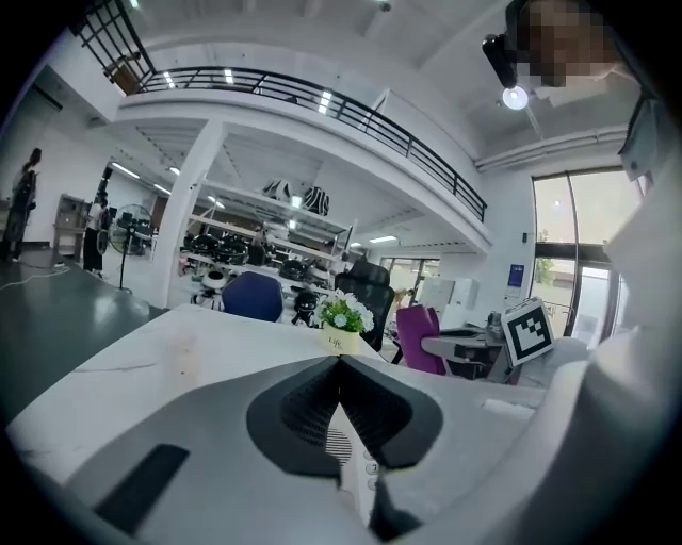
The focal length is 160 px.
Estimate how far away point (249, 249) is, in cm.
197.0
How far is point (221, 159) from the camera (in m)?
2.38
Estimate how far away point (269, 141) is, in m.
1.59
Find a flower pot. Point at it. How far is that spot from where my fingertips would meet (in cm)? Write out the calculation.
Where the fingertips would meet: pixel (349, 348), depth ≈ 11.0 cm
Flower pot: pixel (339, 341), depth ≈ 46.5 cm
Ahead = object depth - fingertip depth = 46.5 - 11.0 = 35.5 cm
Right of the fingertips ≈ -0.5 cm
Down from the fingertips ≈ 14.9 cm
Total distance = √(ahead² + right² + down²) = √(35.5² + (-0.5)² + 14.9²) = 38.5 cm
